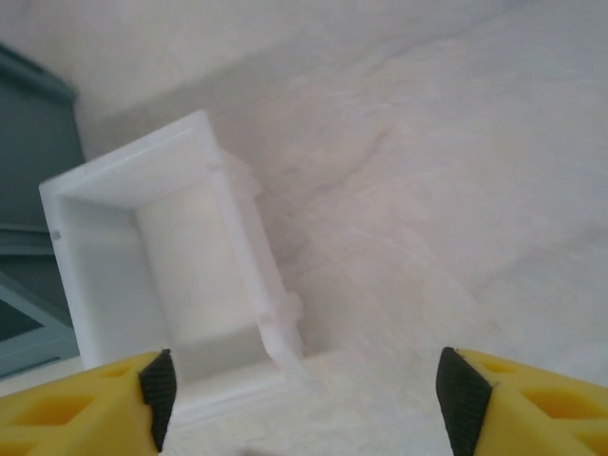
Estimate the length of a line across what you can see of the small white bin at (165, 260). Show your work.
Actual size ≈ 17.7 cm
Opposite edges: (126, 145), (218, 412)
Size in the image = √((218 - 126)² + (412 - 145)²) = 282 px
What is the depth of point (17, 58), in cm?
26.9
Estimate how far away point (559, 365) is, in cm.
23.4
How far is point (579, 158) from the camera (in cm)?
24.0
